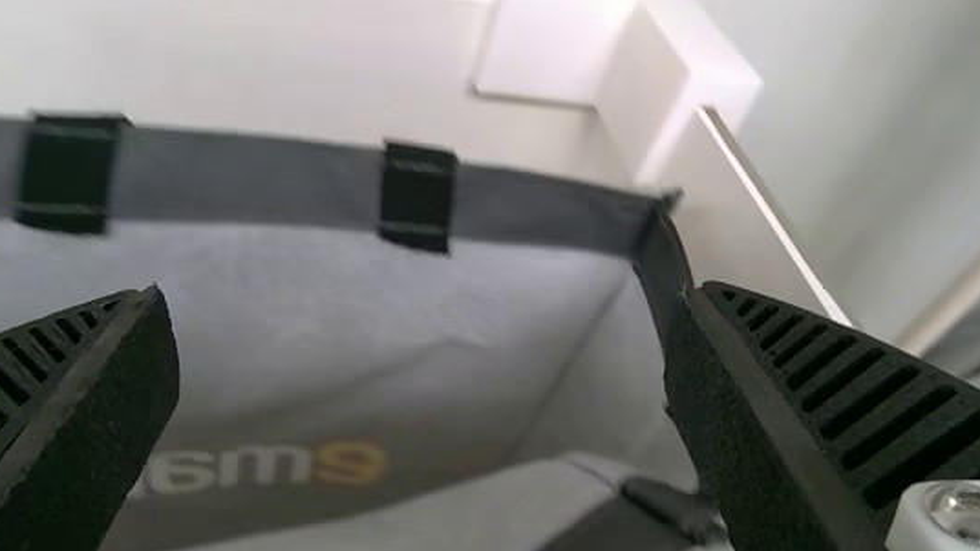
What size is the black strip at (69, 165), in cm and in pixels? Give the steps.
Actual span ≈ 3.6 cm
Opposite edges: (58, 232), (78, 118)
Span in the image = sqrt((78 - 58)^2 + (232 - 118)^2) = 116 px
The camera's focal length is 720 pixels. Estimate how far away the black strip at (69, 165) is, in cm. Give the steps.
Depth = focal length * actual span / span in the image = 720 * 3.6 / 116 = 22.3 cm
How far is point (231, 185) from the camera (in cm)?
23.5
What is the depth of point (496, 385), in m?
0.321
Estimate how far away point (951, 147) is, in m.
0.669
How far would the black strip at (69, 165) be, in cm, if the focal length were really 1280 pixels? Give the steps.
Depth = focal length * actual span / span in the image = 1280 * 3.6 / 116 = 39.7 cm
